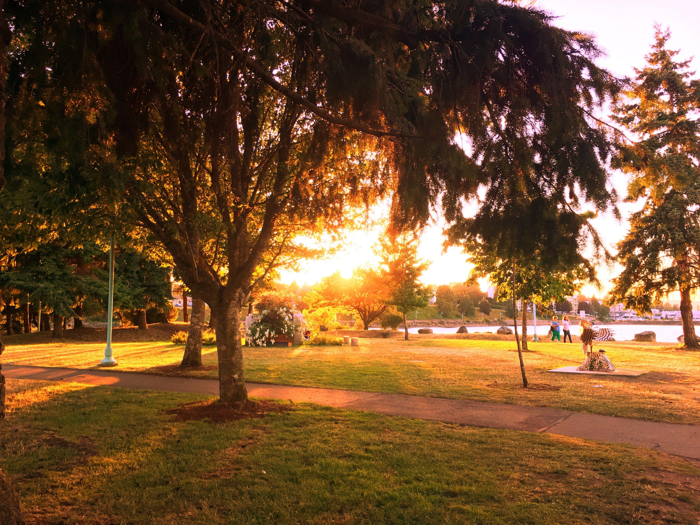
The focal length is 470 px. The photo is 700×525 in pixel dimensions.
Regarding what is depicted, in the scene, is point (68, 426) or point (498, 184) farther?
point (68, 426)

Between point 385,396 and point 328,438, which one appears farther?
point 385,396

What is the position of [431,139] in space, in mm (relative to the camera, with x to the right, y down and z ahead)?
(718, -1075, 4094)

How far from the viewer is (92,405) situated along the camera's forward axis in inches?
331

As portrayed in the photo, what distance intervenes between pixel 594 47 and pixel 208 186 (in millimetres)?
7184

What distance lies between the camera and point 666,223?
73.7 ft

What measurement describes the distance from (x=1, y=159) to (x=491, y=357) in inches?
676

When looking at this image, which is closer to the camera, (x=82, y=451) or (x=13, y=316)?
(x=82, y=451)

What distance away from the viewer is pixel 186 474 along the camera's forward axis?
4.95 m

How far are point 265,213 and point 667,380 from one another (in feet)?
35.6

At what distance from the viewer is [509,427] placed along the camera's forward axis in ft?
22.5

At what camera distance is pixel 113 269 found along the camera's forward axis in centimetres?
1520

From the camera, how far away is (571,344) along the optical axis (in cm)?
2648

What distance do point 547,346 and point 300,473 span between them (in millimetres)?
22637

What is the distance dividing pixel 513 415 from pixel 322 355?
36.8ft

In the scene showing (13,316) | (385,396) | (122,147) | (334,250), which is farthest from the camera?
(13,316)

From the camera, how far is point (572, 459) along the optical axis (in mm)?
5383

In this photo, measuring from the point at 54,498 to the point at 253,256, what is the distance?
14.5 feet

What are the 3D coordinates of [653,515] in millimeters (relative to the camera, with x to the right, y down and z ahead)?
(2562, 2130, 3939)

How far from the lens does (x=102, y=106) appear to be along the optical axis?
365 cm

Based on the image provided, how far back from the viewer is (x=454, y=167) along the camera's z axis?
3.99 m

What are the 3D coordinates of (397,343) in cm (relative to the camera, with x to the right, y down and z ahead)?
(279, 476, 2762)

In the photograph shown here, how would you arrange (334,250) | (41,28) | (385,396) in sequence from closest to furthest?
(41,28) < (385,396) < (334,250)
